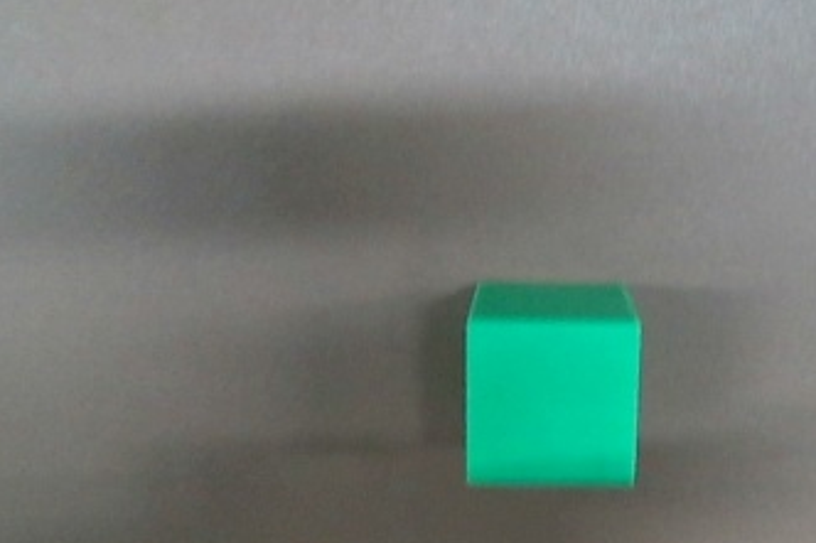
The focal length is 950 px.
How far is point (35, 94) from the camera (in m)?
0.213
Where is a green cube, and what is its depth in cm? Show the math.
Location: (551, 347)
Edge pixels: (551, 484), (555, 285)
Apparent size = √((555 - 551)² + (484 - 285)²) = 199 px
Physical size ≈ 4.4 cm
Depth = focal length · physical size / apparent size = 950 · 4.4 / 199 = 21.0 cm
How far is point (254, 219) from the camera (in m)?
0.218
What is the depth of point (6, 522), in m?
0.234
